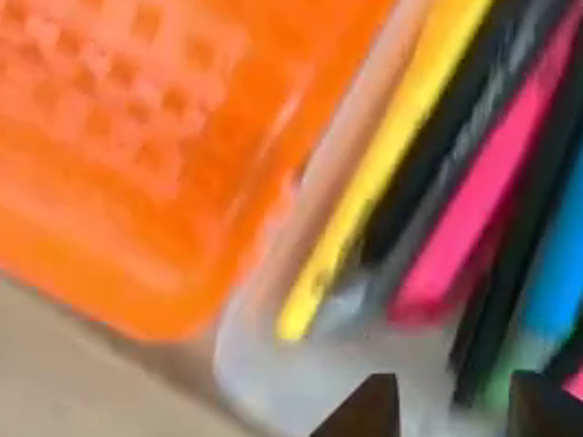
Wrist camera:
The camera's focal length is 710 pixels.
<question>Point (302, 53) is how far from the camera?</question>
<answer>About 0.207 meters</answer>
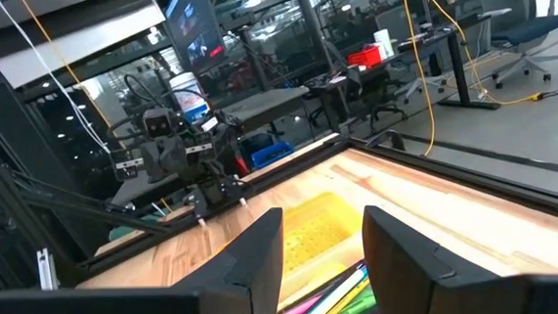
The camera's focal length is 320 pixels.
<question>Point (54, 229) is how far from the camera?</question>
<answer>About 0.711 meters</answer>
